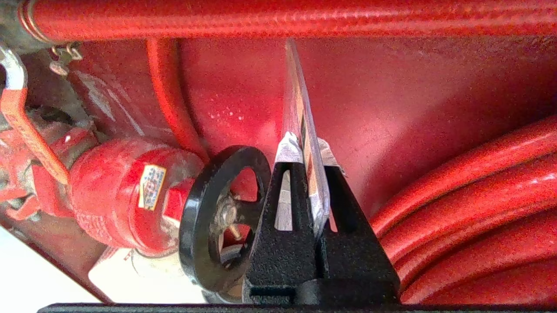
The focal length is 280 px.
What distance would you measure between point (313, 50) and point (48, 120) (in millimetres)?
296

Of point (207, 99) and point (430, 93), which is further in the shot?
point (207, 99)

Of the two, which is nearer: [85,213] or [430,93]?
[430,93]

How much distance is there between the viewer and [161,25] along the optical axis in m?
0.14

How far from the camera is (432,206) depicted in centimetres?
19.4

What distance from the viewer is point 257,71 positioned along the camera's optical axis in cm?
21.9

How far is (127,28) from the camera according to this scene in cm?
14.2

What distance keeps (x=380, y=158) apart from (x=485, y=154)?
0.238 feet

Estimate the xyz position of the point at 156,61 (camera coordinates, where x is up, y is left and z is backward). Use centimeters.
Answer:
(7.7, 9.8, -22.1)

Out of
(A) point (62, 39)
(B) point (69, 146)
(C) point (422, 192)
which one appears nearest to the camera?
(A) point (62, 39)

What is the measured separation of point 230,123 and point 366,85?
133 millimetres

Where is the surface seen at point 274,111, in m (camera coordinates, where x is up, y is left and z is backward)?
(0.040, 0.005, -0.239)

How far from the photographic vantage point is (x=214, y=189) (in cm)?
18.6

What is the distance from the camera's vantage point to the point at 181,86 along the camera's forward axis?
261 mm

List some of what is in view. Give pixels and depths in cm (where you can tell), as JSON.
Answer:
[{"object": "valve", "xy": [113, 191], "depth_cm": 21.5}, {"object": "card", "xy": [300, 108]}]

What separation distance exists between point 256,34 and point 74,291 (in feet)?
1.41

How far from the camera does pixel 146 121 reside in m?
0.33

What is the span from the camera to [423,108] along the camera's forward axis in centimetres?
18.5
